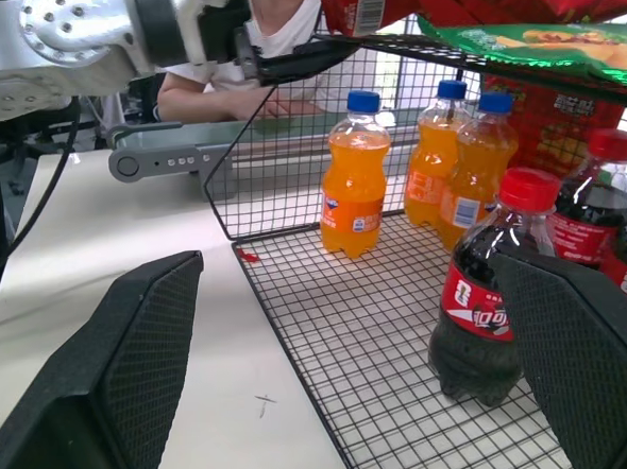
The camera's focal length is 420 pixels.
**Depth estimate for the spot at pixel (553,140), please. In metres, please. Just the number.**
0.379

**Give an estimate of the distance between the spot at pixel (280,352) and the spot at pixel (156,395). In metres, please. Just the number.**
0.252

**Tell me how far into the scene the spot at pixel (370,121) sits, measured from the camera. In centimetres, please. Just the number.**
37.6

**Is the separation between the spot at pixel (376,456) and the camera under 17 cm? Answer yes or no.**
no

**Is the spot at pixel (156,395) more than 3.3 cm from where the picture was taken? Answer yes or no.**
yes

